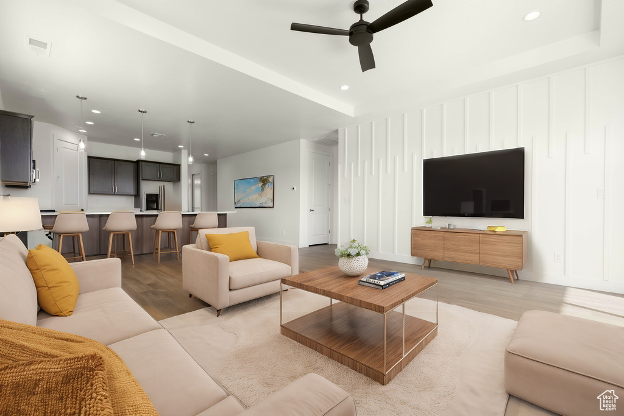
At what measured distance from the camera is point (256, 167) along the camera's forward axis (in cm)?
812

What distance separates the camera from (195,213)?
20.4ft

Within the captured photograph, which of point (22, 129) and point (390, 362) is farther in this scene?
point (22, 129)

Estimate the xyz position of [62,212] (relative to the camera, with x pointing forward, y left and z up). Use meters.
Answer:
(4.43, 3.94, -0.08)

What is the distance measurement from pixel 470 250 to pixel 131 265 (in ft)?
17.0

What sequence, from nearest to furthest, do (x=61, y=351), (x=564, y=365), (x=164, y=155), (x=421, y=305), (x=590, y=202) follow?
1. (x=61, y=351)
2. (x=564, y=365)
3. (x=421, y=305)
4. (x=590, y=202)
5. (x=164, y=155)

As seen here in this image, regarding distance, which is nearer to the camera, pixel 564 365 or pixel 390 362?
pixel 564 365

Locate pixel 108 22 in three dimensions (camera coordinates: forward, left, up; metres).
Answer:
(2.55, 1.85, 1.68)

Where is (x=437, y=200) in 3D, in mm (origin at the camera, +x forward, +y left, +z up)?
(4434, -1991, 125)

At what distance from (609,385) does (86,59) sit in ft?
16.1

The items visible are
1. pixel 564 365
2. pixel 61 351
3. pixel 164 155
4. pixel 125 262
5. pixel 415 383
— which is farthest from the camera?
pixel 164 155

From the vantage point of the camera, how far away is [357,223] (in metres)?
5.54

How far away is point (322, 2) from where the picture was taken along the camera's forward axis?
257 cm

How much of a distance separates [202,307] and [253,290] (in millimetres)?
537

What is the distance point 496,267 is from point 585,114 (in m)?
2.08

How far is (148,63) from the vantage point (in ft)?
10.7

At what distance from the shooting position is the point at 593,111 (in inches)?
130

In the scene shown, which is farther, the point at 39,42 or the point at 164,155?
the point at 164,155

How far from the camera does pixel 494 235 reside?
3600mm

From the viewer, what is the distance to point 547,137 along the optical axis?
3572mm

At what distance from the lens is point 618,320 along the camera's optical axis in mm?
2383

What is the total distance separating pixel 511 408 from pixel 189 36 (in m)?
4.01

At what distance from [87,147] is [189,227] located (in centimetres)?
359
